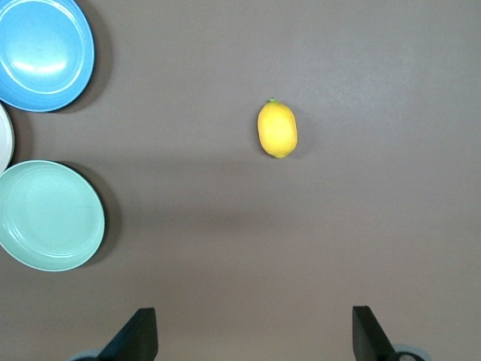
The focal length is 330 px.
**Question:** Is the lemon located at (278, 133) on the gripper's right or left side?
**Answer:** Right

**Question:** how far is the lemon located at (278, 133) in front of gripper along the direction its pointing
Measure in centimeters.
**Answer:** 35.6 cm

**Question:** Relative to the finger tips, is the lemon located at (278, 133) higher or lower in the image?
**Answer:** Higher

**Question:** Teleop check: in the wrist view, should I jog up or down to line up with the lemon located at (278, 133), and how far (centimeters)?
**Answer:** 10.5 cm up

